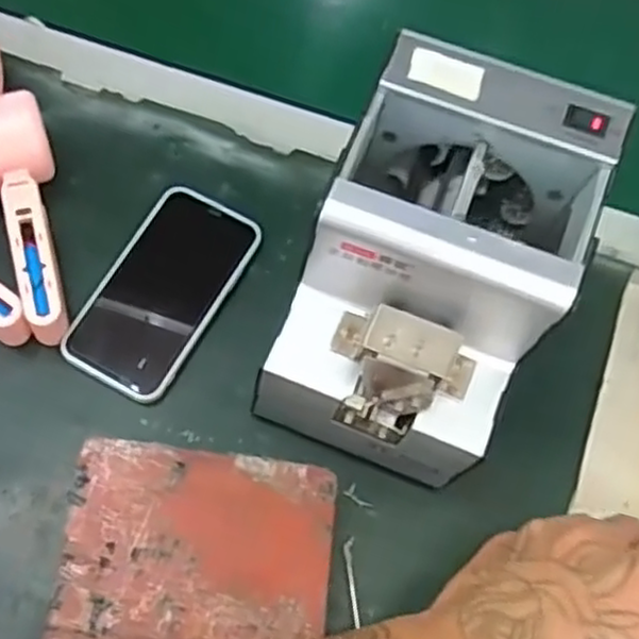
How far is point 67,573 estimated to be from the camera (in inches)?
14.92

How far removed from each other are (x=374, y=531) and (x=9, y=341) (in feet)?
0.85

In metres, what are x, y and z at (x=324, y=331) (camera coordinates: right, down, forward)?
(0.001, 0.007, 0.418)

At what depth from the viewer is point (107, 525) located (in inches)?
15.45

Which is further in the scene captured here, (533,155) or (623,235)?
(623,235)

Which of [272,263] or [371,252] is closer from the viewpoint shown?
[371,252]

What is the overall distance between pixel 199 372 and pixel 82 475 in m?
0.12

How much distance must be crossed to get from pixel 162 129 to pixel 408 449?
0.967 feet

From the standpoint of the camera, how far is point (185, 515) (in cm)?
40.1

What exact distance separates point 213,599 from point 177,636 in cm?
2.7

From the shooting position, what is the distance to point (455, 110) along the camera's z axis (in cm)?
41.1

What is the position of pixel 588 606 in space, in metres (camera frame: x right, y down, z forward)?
(0.118, 0.129, 0.349)

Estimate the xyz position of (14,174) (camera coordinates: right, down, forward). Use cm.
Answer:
(-19.5, -9.2, 47.5)

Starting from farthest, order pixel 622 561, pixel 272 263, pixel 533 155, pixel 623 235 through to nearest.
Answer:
1. pixel 623 235
2. pixel 272 263
3. pixel 533 155
4. pixel 622 561

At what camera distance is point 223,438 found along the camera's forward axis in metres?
0.47

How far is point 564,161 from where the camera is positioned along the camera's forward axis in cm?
42.4

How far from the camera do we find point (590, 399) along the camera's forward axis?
20.25 inches

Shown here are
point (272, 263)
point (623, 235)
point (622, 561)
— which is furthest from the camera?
point (623, 235)

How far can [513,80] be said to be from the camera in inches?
16.51

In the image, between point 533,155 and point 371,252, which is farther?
point 533,155

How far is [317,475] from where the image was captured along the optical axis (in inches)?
16.70

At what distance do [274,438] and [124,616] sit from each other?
15.0 cm

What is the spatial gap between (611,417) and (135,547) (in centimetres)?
30.9
